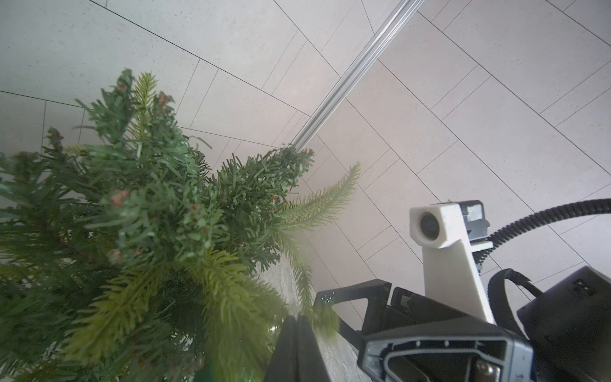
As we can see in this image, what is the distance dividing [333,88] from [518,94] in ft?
1.35

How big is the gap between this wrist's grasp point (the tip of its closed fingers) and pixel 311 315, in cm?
4.2

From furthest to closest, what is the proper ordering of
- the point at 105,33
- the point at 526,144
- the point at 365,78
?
the point at 365,78, the point at 526,144, the point at 105,33

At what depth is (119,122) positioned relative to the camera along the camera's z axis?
0.10 meters

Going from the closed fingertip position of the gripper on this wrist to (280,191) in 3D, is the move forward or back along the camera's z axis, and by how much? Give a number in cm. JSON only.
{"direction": "forward", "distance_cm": 6.3}

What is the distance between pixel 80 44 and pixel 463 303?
46.0 cm

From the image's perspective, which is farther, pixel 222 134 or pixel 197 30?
pixel 222 134

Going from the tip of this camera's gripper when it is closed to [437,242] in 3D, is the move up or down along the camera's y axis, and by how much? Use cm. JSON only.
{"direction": "up", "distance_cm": 1.9}

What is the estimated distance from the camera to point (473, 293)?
0.15m

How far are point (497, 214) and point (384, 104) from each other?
1.216 feet

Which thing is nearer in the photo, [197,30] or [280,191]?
[280,191]

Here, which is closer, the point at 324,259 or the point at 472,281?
the point at 472,281

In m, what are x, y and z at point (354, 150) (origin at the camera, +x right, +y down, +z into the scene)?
(0.171, -0.140, 0.643)

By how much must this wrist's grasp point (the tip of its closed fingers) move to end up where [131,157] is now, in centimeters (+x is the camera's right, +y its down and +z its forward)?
(-8.7, -7.1, 1.7)

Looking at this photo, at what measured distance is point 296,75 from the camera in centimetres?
48.5

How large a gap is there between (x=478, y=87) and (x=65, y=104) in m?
0.76

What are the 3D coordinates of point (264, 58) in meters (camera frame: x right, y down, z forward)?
(-0.062, -0.252, 0.407)

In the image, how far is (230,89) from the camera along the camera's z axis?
0.42 metres

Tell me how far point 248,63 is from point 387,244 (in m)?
0.55

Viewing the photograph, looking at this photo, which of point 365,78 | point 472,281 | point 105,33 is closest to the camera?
point 472,281

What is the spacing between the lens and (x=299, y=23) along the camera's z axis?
39.4cm

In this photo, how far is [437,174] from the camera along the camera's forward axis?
1.798 feet

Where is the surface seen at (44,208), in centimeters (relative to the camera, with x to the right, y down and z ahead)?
(-16.0, 0.4, 13.5)

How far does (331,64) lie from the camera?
527 mm

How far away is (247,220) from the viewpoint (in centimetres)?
16.1

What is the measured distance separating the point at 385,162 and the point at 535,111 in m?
0.31

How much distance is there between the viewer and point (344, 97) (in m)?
0.63
